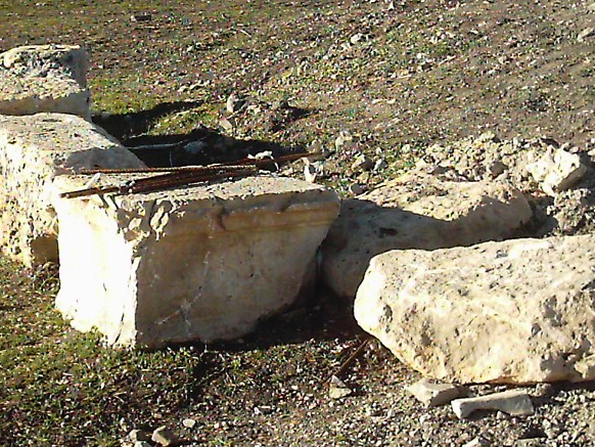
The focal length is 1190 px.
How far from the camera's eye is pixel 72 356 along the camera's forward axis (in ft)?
20.1

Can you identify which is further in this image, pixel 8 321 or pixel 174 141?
pixel 174 141

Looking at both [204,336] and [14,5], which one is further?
[14,5]

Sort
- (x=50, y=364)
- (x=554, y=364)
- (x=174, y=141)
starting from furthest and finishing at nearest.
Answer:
1. (x=174, y=141)
2. (x=50, y=364)
3. (x=554, y=364)

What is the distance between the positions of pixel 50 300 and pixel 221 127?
3.43 m

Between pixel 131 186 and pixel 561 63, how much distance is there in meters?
4.40

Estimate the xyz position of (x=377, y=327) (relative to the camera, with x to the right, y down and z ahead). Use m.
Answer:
(0.38, 0.49, 5.60)

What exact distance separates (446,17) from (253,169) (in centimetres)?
489

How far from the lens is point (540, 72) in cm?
920

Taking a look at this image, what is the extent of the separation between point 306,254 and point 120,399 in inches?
49.4

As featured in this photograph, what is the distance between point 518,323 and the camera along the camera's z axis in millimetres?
5162

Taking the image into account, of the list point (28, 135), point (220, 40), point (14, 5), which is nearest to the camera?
point (28, 135)

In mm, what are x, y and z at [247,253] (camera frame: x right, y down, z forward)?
(-253, 151, 6086)

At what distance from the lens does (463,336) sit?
533 cm

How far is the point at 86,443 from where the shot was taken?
5.46 meters

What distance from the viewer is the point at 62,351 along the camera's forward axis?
20.3 ft

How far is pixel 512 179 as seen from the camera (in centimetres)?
706

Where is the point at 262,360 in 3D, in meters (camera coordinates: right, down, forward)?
(-0.18, 0.69, 5.99)

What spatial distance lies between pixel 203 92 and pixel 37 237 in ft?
14.1

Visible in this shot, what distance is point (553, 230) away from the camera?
660cm

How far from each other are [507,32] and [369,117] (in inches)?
65.8

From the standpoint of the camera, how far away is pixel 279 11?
1502cm

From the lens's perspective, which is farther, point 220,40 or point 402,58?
point 220,40
